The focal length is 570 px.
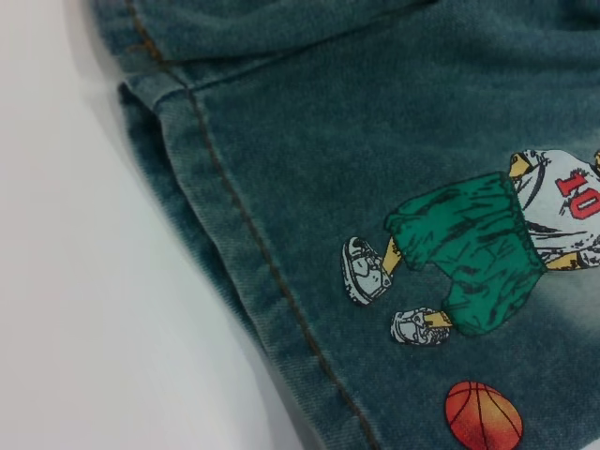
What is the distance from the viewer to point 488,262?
239mm

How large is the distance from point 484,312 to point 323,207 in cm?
7.8

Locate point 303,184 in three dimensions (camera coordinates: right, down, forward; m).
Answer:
(0.004, -0.017, 0.215)

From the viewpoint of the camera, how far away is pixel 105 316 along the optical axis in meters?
0.178

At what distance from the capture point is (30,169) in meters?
0.183

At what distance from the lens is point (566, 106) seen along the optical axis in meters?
0.275

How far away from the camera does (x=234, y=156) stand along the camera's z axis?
20.7 centimetres

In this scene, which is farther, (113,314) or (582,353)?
(582,353)

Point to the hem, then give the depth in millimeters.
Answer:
(234, 216), 202 millimeters

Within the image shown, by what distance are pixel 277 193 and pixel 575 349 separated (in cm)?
14.0

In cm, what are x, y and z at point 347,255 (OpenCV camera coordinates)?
(2.0, 1.0, 21.5)

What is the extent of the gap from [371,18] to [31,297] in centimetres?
16.8

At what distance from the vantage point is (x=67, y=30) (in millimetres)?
200

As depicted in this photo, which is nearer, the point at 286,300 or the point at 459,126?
the point at 286,300

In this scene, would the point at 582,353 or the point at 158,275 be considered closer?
the point at 158,275

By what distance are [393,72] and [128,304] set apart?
14.4cm

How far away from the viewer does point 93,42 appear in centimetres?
20.2

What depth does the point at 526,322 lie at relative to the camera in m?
0.236
